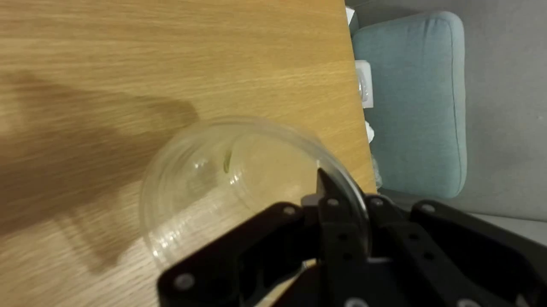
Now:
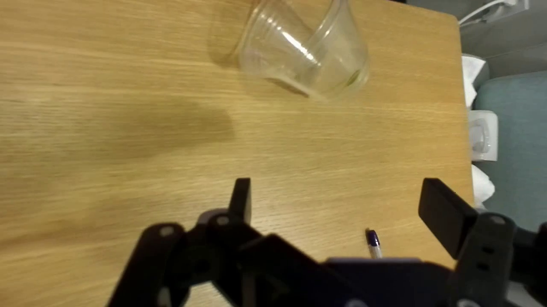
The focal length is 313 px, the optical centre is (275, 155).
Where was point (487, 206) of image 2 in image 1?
[369, 148]
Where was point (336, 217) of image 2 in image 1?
hidden
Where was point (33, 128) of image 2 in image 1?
out of view
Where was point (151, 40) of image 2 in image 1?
out of view
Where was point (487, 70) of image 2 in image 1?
[356, 19]
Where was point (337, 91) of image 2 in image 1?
[218, 62]
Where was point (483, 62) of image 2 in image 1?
[352, 11]
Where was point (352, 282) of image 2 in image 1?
on the gripper
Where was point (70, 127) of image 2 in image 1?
out of view
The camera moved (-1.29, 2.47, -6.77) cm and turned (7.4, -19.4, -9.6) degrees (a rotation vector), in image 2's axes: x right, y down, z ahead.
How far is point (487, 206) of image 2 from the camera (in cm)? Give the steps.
In image 1: (369, 148)
Lens distortion: small
With the camera's turn undone = (369, 148) rotated by (-7.4, 19.4, 9.6) degrees = (501, 220)
Shift in x = 501 - 487 = 14 px
Pixels from centre = 501 - 275 = 226 px
Depth = (focal length · move right - pixels from centre · move ahead) / shift = (313 · (-1.29) - 226 · (-6.77)) / 14 = (-403.77 - (-1530.02)) / 14 = 1126.25 / 14 = 80.4 cm
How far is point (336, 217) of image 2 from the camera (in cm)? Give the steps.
In image 1: hidden, so can't triangulate
Depth by eye ≈ 29.9 cm
